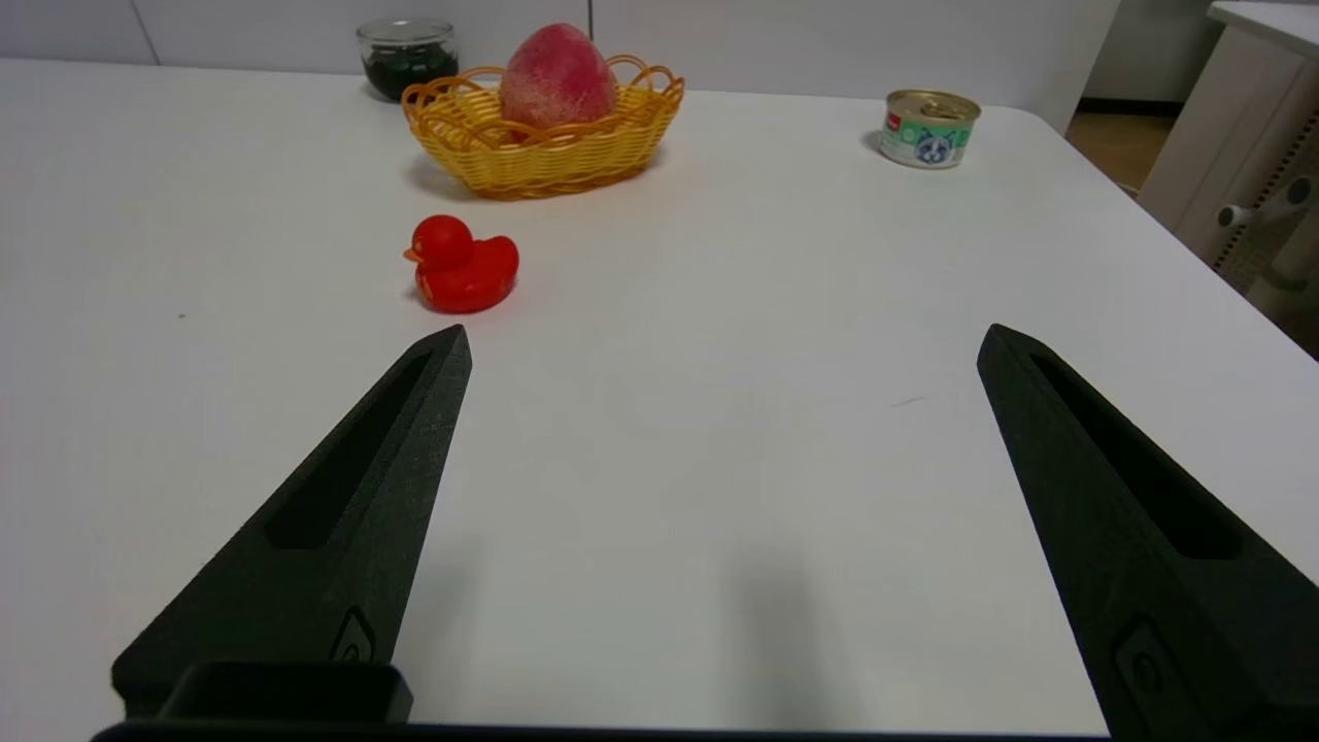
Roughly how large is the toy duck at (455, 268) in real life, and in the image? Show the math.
True size ≈ 5.0 cm
Opposite edges: (407, 250), (511, 289)
Size in pixels = √((511 − 407)² + (289 − 250)²) = 111 px
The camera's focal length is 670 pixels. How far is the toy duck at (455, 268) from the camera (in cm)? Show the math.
Depth = focal length × true size / size in pixels = 670 × 5.0 / 111 = 30.2 cm
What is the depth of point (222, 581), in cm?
6.9
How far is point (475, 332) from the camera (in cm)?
31.5
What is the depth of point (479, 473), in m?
0.25
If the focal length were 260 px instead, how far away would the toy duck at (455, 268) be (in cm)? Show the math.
Depth = focal length × true size / size in pixels = 260 × 5.0 / 111 = 11.7 cm
